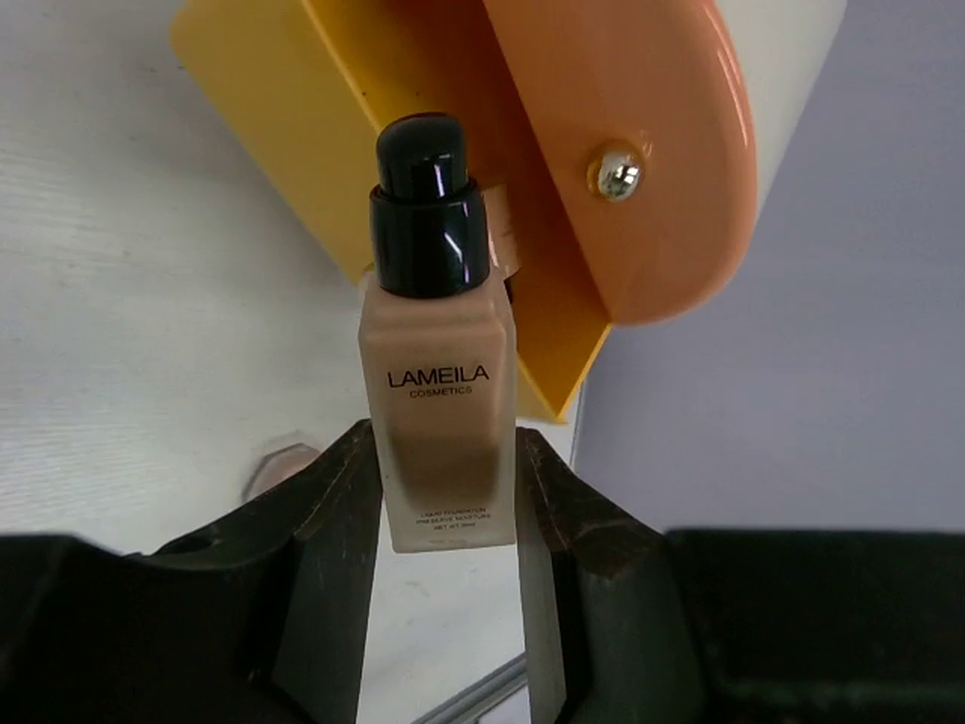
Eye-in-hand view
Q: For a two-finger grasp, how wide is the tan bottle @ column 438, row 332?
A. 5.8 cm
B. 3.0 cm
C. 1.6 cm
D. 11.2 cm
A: B. 3.0 cm
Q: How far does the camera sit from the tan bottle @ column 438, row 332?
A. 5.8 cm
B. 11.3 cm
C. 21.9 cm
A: B. 11.3 cm
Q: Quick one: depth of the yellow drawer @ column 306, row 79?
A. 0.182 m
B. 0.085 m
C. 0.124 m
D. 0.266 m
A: A. 0.182 m
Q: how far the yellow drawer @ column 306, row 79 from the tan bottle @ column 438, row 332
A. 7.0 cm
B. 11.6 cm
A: B. 11.6 cm
